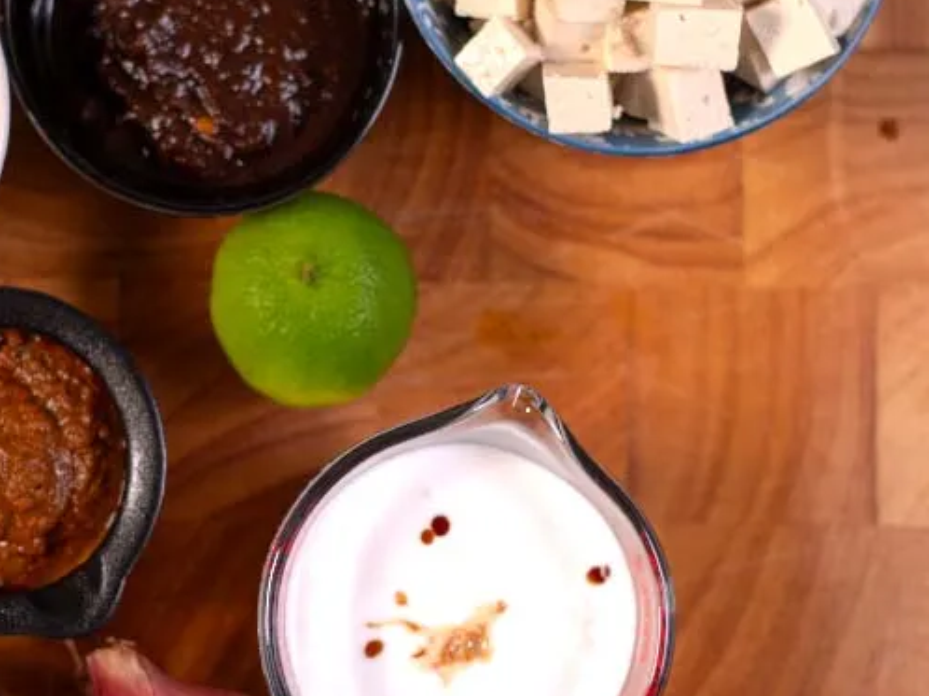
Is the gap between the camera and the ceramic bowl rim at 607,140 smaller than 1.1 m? Yes.
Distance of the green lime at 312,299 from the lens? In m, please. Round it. It's roughly 0.60 m from the lens.
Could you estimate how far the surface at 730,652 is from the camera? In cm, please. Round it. The camera is 66 cm from the surface at 730,652.
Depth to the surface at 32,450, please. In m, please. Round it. It's 0.62 m away.
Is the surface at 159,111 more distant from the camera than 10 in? Yes.
